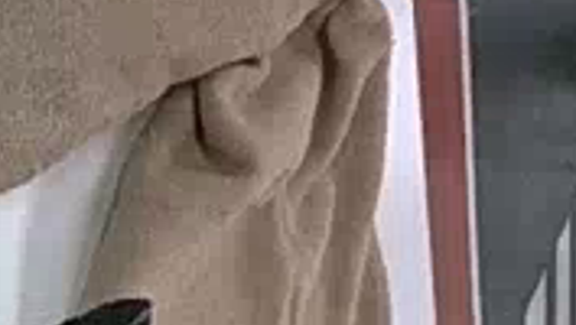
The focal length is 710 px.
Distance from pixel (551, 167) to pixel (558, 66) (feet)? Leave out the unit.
2.5
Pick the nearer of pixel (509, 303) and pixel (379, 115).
pixel (379, 115)
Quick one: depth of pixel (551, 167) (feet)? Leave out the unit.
16.3
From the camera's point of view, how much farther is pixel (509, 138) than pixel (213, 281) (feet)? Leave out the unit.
11.5
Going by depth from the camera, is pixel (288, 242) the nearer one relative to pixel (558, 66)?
yep
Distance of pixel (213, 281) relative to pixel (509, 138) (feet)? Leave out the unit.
12.3
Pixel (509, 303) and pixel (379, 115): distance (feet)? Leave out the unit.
13.2
